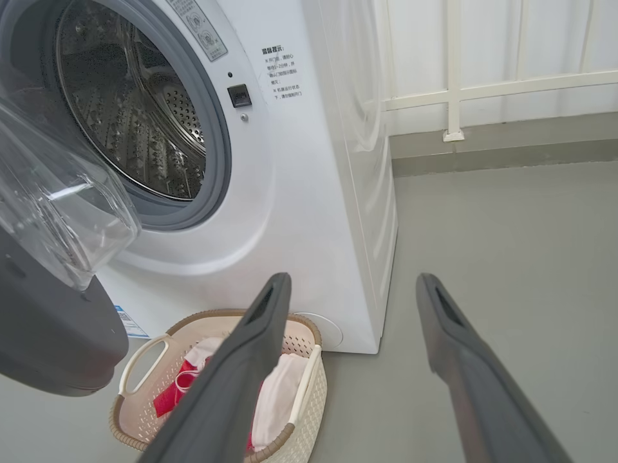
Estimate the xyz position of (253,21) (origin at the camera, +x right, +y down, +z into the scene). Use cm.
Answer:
(-5.0, -19.2, 31.0)

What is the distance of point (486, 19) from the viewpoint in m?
1.021

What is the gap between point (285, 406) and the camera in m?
0.472

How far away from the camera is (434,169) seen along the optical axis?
1148 millimetres

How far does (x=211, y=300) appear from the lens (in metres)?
0.589

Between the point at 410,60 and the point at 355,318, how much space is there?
3.429ft

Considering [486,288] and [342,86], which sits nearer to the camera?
[342,86]

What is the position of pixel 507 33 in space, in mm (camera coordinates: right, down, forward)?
(656, -659, 1018)

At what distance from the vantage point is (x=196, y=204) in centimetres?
48.2

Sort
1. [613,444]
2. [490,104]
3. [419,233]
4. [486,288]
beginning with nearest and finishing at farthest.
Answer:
[613,444]
[486,288]
[419,233]
[490,104]

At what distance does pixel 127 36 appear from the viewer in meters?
0.750

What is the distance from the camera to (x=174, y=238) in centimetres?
54.7

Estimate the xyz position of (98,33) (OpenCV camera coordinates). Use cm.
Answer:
(-41.2, -39.0, 68.2)

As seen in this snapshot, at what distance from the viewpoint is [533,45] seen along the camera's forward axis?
1008mm

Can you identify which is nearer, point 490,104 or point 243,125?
point 243,125

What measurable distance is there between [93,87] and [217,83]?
44.5 centimetres

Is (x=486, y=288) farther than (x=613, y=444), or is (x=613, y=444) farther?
(x=486, y=288)

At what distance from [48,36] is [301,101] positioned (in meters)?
0.399

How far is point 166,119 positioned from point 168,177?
0.215 meters

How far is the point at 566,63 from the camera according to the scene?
3.279 feet

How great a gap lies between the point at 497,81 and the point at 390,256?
84.8 centimetres

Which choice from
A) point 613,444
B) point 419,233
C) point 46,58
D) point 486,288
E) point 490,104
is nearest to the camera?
point 613,444

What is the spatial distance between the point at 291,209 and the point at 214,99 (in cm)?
15.3
